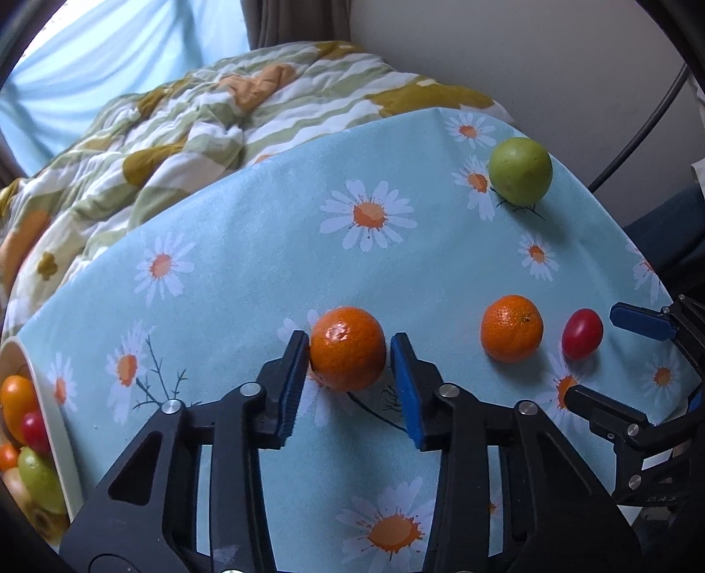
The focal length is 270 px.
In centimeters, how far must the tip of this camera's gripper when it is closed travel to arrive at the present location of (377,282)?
3.9

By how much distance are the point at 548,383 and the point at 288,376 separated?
0.152m

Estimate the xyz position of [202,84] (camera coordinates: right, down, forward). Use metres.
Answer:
(-0.451, -0.561, 0.591)

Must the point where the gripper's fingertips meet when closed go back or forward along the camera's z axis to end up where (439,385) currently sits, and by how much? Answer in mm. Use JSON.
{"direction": "back", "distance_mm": 49}

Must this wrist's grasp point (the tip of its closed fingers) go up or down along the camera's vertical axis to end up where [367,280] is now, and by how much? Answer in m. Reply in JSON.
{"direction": "up", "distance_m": 0.029}

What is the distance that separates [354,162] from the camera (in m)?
0.198

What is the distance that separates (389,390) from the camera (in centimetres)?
12.7

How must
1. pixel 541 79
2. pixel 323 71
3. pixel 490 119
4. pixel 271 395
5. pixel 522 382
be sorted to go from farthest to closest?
pixel 323 71
pixel 541 79
pixel 490 119
pixel 522 382
pixel 271 395

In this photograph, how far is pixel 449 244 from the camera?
166mm

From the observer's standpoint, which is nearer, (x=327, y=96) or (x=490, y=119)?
(x=490, y=119)

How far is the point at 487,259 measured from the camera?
0.162 meters

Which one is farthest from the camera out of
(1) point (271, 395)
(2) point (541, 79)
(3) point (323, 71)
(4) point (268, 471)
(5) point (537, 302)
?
(3) point (323, 71)

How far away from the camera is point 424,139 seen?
215mm

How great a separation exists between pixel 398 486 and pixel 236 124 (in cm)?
65.9

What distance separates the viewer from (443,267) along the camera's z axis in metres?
0.159

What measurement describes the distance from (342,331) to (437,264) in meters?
0.081

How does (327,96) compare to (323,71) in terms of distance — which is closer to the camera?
(327,96)

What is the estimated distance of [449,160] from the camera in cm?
20.4

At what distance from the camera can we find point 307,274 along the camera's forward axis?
155mm

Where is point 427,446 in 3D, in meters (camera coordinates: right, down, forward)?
(0.022, 0.051, 0.064)

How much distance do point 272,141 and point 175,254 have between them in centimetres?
40.1

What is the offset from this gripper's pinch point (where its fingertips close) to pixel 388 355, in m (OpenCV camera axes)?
(0.020, 0.009, 0.003)

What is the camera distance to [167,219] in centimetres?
17.3

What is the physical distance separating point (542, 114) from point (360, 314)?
71.6cm

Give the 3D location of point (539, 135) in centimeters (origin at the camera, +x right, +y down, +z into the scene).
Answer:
(48.7, -34.5, 51.0)

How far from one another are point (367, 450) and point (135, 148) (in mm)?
833

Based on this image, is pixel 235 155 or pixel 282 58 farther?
pixel 282 58
